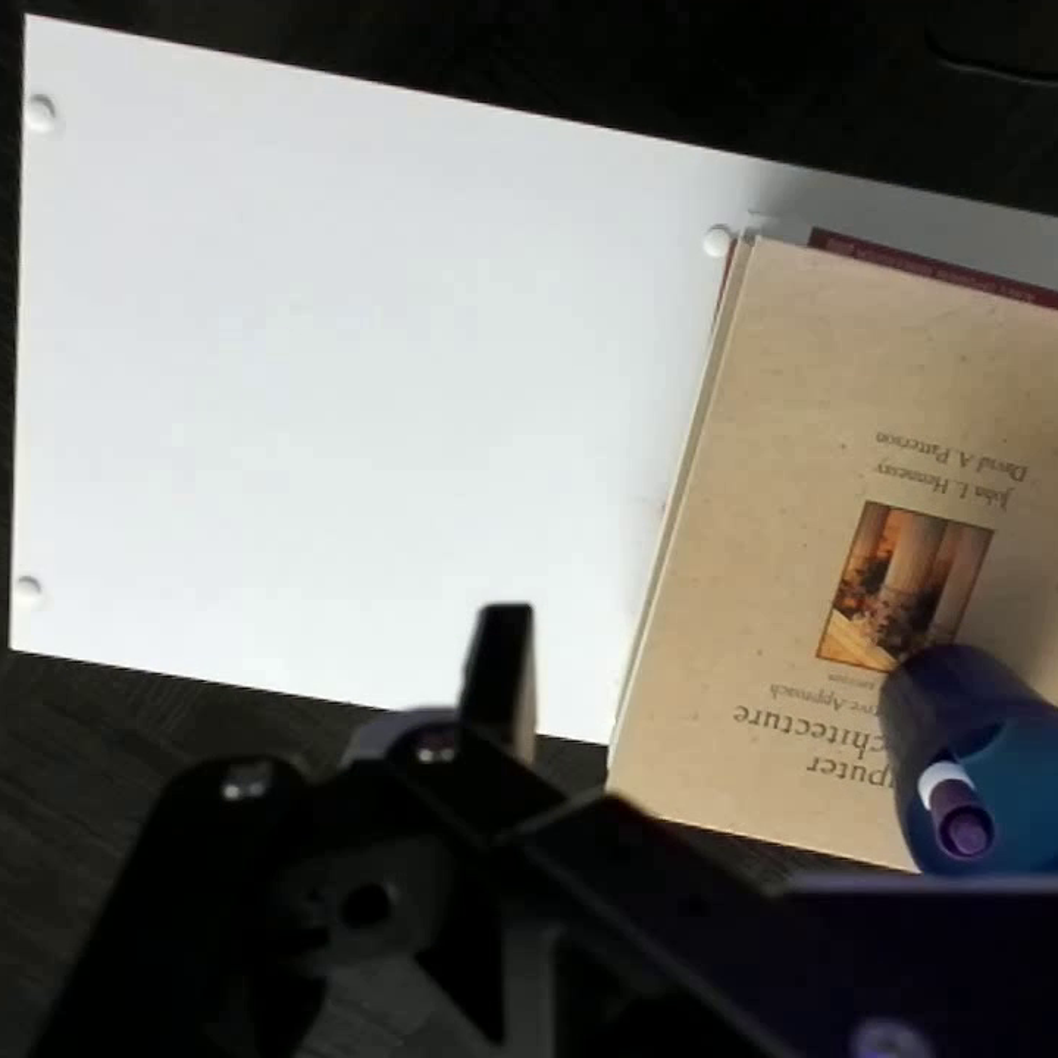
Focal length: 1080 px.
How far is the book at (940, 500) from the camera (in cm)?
44.6
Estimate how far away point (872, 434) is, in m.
0.410
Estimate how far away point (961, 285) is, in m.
0.403
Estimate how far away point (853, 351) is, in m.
0.400
